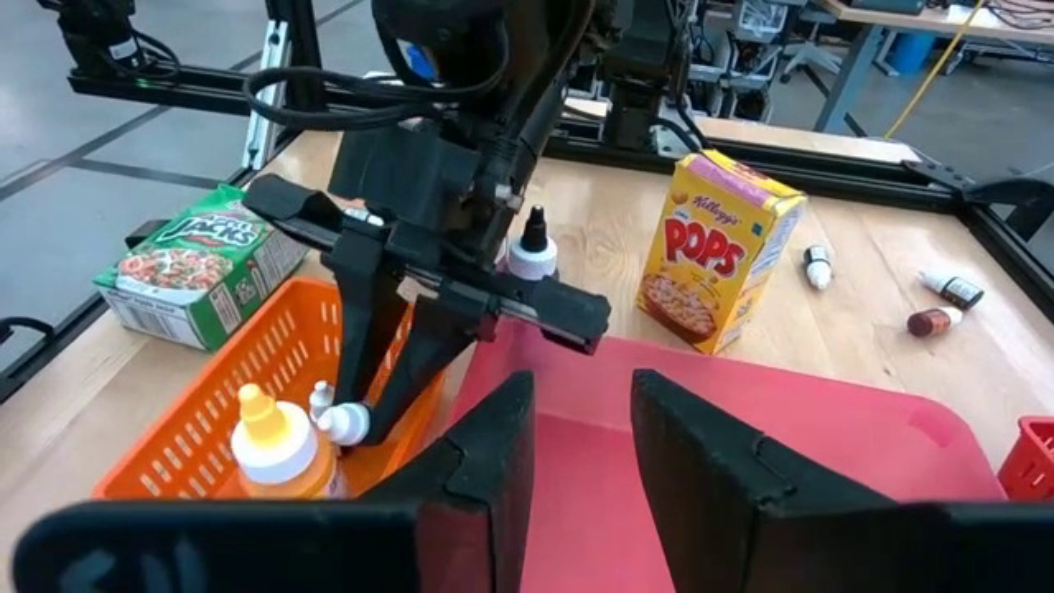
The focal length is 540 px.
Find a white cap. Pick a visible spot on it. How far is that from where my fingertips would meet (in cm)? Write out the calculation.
Where the fingertips would meet: pixel (582, 390), depth ≈ 10.9 cm
White cap: pixel (346, 419), depth ≈ 23.4 cm
Ahead = object depth - fingertip depth = 23.4 - 10.9 = 12.5 cm
Right of the fingertips ≈ -9.1 cm
Down from the fingertips ≈ 3.4 cm
Total distance = √(ahead² + right² + down²) = √(12.5² + (-9.1)² + 3.4²) = 15.8 cm
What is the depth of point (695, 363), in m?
0.282
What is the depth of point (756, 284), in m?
0.352
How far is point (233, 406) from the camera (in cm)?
28.1
